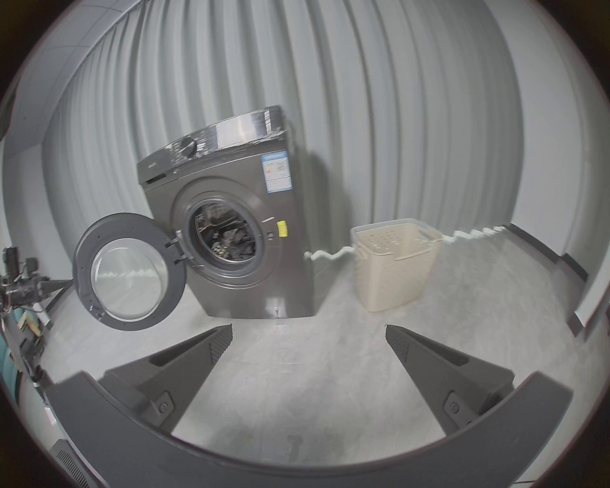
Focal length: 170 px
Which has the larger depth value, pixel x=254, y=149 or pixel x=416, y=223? Pixel x=416, y=223
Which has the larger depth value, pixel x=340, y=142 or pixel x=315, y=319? Pixel x=340, y=142
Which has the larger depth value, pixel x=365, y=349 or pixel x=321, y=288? Pixel x=321, y=288
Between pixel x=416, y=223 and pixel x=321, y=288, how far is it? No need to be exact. About 624 mm
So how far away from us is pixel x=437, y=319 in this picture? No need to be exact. About 601 mm
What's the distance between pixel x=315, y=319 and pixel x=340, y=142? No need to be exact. About 983 mm
